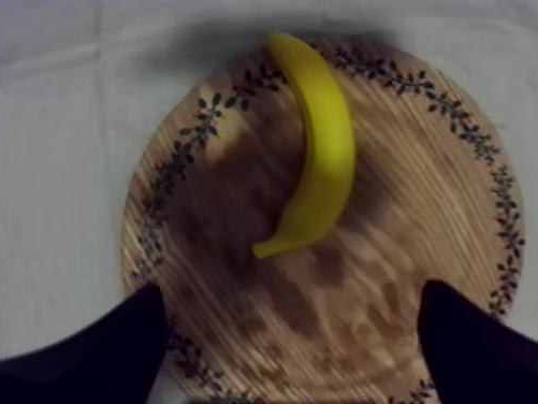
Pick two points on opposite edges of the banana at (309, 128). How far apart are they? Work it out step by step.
Real size ≈ 12.6 cm
Edges: (301, 246), (315, 51)
Apparent size = √((315 - 301)² + (246 - 51)²) = 196 px
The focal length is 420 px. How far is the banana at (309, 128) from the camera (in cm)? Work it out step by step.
Depth = focal length × real size / apparent size = 420 × 12.6 / 196 = 27.0 cm
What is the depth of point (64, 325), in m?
0.265
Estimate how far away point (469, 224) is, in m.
0.305
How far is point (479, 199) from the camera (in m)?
0.304
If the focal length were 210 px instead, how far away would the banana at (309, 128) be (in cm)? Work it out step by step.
Depth = focal length × real size / apparent size = 210 × 12.6 / 196 = 13.5 cm
